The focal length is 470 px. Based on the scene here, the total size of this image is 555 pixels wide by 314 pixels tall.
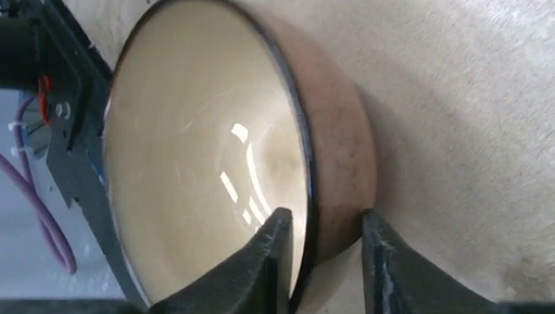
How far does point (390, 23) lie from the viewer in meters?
0.180

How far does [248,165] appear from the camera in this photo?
8.66 inches

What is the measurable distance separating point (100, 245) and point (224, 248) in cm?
20.2

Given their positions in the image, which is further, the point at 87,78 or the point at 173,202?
the point at 87,78

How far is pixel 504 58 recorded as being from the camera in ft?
0.485

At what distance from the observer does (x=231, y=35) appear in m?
0.184

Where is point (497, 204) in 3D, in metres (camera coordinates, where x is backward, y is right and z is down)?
(-0.152, 0.075, 0.016)

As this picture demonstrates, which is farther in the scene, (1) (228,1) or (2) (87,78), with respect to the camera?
(2) (87,78)

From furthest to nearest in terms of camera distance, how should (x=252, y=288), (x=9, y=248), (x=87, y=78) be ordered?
1. (x=9, y=248)
2. (x=87, y=78)
3. (x=252, y=288)

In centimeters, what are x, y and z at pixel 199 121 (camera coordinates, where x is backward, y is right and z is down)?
(-21.6, -3.4, -1.6)

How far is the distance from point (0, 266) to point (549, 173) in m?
0.662

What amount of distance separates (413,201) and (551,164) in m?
0.053

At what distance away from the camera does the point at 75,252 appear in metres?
0.431

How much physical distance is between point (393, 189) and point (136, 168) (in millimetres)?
114

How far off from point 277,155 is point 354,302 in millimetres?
73

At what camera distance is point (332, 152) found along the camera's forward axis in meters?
0.131

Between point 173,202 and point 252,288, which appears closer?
point 252,288

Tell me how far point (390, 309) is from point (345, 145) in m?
0.065

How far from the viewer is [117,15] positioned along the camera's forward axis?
1.165ft

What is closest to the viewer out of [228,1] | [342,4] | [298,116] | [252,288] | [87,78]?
[252,288]

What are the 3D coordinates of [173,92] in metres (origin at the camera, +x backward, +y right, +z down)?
(-0.209, -0.044, -0.027)

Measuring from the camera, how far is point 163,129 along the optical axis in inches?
8.53

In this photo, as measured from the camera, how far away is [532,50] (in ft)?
0.462
